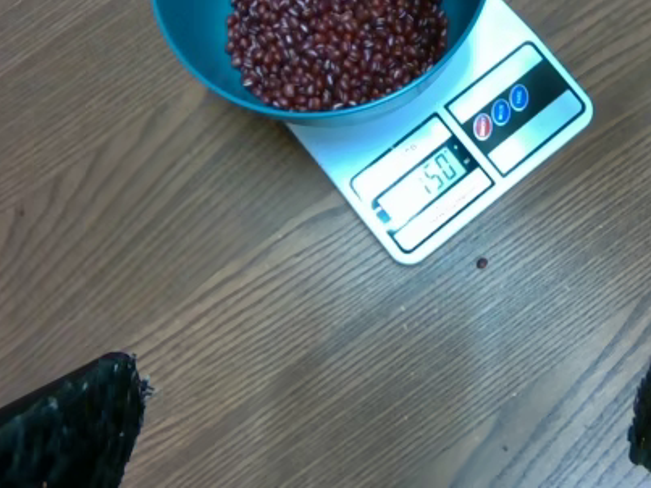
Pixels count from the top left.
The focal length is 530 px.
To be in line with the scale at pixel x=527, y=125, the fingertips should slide 3.0 in right.
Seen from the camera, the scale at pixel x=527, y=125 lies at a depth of 12.3 in.
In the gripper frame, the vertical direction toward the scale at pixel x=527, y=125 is down.
